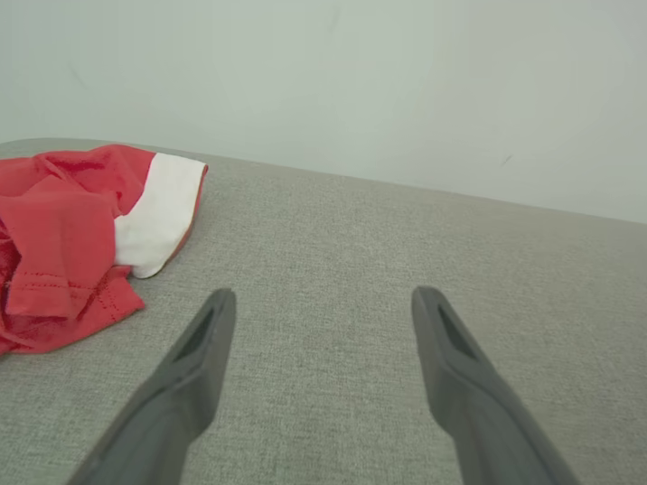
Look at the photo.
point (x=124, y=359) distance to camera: 20.7 cm
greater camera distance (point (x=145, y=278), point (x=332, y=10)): point (x=332, y=10)
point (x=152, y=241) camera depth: 26.1 cm
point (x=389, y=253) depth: 31.8 cm
